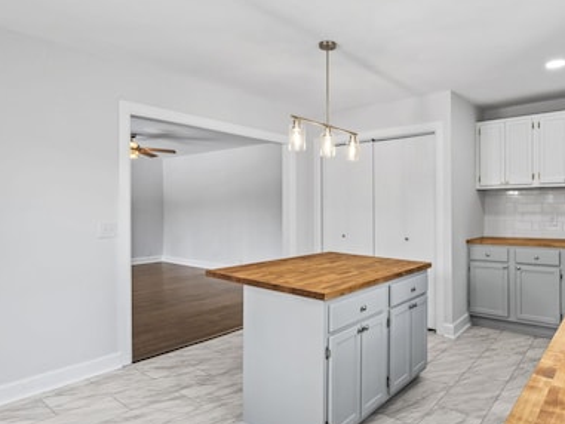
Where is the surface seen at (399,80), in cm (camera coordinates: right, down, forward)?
(109, -121, 357)

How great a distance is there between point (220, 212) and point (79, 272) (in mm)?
5107

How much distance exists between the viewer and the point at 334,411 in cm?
214

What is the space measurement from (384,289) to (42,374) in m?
2.41

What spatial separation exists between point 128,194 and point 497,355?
10.9 feet

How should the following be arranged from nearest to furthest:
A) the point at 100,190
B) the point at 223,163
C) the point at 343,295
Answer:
the point at 343,295 < the point at 100,190 < the point at 223,163

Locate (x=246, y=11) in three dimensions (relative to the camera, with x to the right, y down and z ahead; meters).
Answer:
(-0.20, -1.21, 2.45)

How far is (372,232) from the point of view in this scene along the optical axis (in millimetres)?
4463

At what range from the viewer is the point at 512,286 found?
3751 mm

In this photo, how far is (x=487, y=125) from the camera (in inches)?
163

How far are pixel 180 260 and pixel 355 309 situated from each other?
24.4 feet

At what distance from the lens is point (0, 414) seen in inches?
113

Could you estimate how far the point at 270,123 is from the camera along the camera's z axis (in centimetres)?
450

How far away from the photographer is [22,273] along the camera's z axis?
3.08 m

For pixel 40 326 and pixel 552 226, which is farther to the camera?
pixel 552 226

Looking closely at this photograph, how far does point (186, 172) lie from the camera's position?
9.20 meters

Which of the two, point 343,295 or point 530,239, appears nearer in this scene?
point 343,295

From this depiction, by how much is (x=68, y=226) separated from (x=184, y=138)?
4.17m

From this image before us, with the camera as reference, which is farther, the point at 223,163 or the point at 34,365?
the point at 223,163

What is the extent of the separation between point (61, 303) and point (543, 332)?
4.11 m

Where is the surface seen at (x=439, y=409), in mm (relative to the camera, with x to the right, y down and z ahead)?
(1000, 1246, 2490)

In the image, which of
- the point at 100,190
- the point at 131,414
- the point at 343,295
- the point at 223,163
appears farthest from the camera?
the point at 223,163

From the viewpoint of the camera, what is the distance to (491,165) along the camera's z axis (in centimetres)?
413
